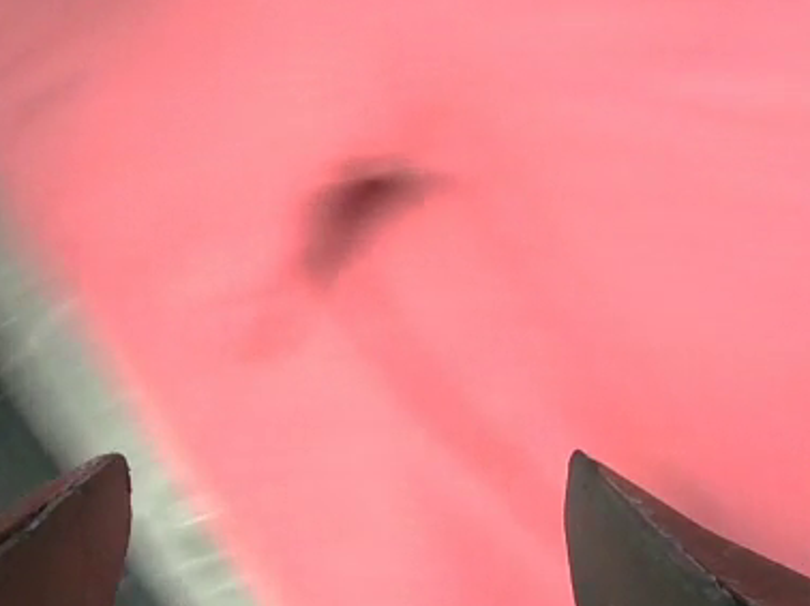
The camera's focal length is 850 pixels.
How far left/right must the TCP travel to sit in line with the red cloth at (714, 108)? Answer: 9.1 centimeters to the right, more or less.
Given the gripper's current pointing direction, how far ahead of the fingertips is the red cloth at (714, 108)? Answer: About 10.7 centimeters, forward only.
